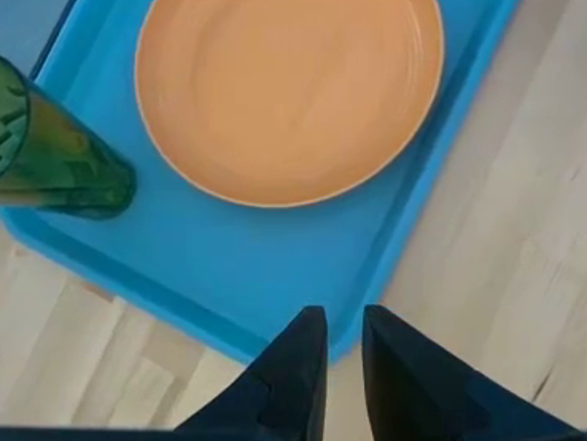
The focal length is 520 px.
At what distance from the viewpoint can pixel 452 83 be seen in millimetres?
410

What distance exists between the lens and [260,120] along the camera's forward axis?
43.3cm

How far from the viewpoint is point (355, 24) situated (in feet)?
1.409

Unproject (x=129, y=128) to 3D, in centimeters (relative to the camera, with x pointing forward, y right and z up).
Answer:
(46.0, -14.6, 8.2)

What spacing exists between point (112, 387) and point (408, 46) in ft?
1.207

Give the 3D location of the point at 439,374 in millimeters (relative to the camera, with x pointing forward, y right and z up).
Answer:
(73, 21, -22)

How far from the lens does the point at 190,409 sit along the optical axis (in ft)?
1.343

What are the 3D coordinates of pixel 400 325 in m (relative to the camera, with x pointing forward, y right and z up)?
(0.094, 0.020, -0.019)

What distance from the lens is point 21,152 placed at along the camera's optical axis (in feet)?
0.964

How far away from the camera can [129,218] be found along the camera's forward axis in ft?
1.463

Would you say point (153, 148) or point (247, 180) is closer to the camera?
point (247, 180)

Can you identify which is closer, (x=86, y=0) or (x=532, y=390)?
(x=532, y=390)

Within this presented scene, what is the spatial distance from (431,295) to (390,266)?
0.041 metres

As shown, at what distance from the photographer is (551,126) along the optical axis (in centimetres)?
39.7

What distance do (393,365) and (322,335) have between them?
14 millimetres

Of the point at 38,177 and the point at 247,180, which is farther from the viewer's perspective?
the point at 247,180

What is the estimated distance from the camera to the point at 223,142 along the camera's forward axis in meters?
0.434

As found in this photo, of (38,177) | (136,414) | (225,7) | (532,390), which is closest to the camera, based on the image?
(38,177)

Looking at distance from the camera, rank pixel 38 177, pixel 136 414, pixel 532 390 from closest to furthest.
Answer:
pixel 38 177 < pixel 532 390 < pixel 136 414

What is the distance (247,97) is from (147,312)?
20.0 cm

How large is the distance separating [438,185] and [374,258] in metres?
0.077

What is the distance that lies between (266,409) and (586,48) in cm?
44.1

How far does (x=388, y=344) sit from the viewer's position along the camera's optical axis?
3.28 inches
